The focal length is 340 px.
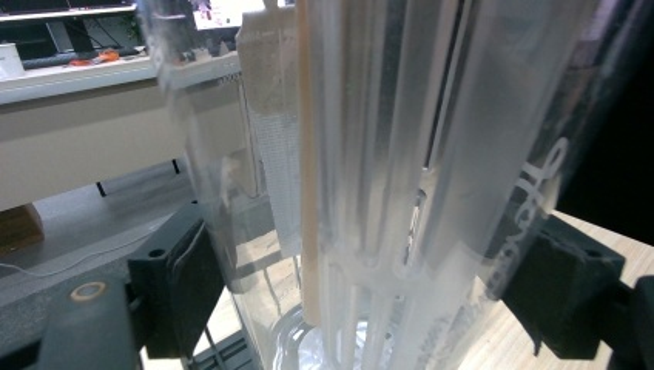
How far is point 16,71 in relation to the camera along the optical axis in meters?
1.123

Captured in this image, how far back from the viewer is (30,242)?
1498 mm

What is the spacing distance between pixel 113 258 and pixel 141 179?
714mm

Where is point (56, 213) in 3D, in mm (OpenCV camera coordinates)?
(-1398, 146, 1713)

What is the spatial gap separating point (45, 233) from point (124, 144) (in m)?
0.692

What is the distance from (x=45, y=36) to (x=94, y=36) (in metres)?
1.888

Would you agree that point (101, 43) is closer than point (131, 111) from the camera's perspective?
No

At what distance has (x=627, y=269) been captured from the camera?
14.21 inches

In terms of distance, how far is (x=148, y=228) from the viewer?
1.567 metres

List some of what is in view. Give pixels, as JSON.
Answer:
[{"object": "container", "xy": [386, 178]}]

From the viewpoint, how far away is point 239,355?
0.859ft

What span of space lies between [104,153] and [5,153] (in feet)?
0.921

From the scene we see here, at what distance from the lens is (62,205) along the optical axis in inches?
70.07

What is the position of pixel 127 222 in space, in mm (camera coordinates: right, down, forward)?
(-970, 182, 1615)

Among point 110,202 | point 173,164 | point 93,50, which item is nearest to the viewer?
point 93,50

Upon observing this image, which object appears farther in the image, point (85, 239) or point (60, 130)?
point (85, 239)

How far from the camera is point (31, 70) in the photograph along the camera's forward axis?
1172mm

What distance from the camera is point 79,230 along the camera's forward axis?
1582 mm
